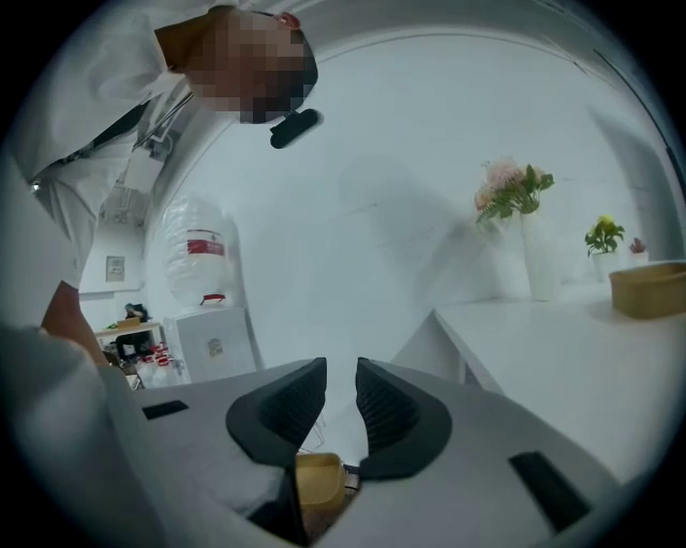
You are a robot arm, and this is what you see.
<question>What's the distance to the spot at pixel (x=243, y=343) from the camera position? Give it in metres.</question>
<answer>0.587 m.</answer>
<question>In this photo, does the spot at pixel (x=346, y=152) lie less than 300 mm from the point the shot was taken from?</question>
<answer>No</answer>
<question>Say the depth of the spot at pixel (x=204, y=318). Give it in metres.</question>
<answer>0.453 m or so.</answer>
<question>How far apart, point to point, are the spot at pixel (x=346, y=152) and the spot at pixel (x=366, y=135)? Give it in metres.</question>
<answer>I get 0.090 m.</answer>
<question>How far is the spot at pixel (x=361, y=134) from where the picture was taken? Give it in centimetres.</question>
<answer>Looks like 43.9 cm.</answer>
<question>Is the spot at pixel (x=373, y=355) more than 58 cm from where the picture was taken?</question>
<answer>No</answer>
